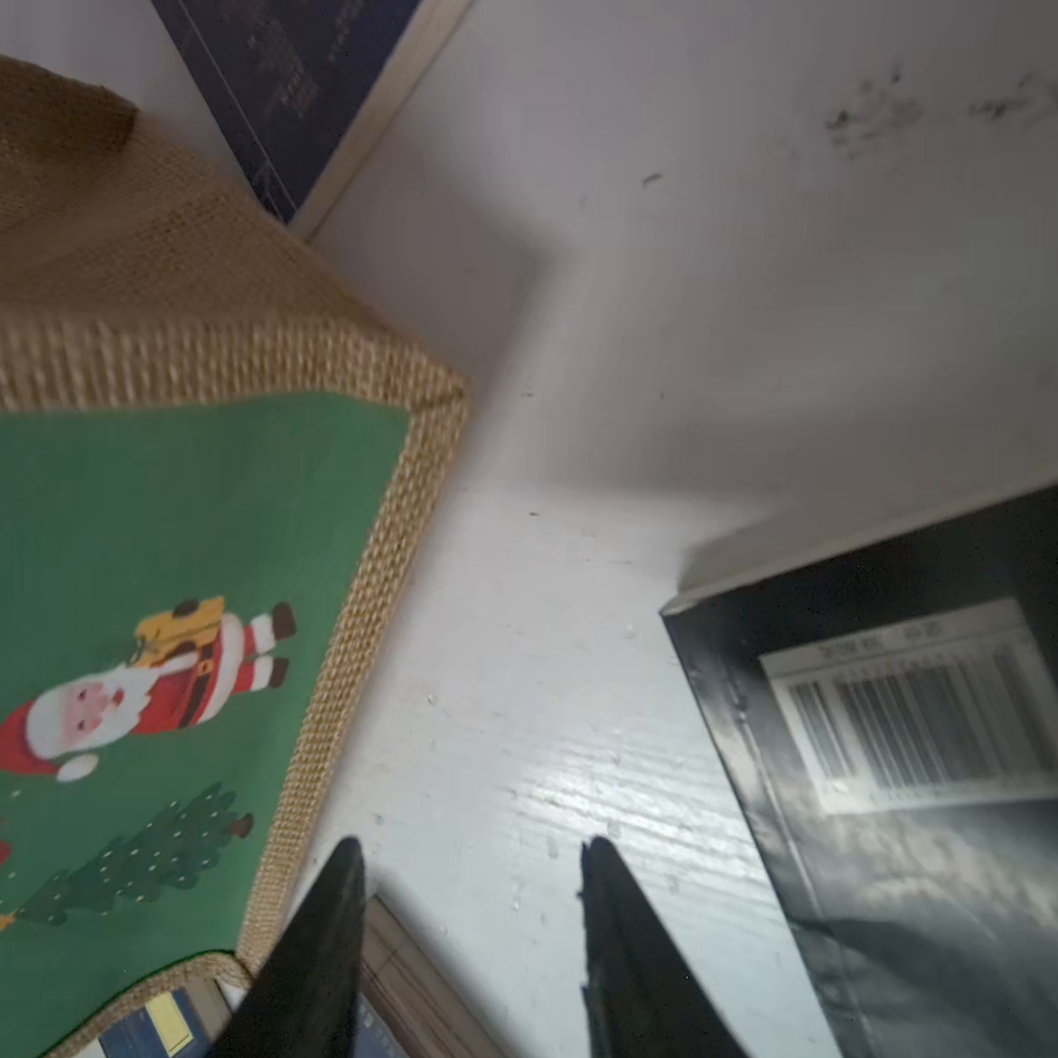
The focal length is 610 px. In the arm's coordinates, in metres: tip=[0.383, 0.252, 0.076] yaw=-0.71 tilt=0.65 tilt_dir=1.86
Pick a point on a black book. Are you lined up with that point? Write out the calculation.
Black book: pixel (1020, 831)
Where the gripper would land, going straight down: (616, 718)
Gap right in the picture ≈ 0.071 m
Gap up in the picture ≈ 0.006 m (as if seen from straight overhead; perspective puts the point's pixel below the landing spot)
Picture right, in the arm's axes = (cos(yaw), sin(yaw)) = (cos(-0.71), sin(-0.71)) = (0.758, -0.652)
Picture up, in the arm's axes = (-sin(yaw), cos(yaw)) = (0.652, 0.758)
Move = gap right × picture right + gap up × picture up = 0.071 × (0.758, -0.652) + 0.006 × (0.652, 0.758) = (0.058, -0.042) m
Target = tip + move = (0.383, 0.252) + (0.058, -0.042) = (0.441, 0.210) m
Distance to move = √(0.058² + (-0.042)²) = 0.072 m
Lined up (within 0.02 m)? 0.072 ≥ 0.02, so no
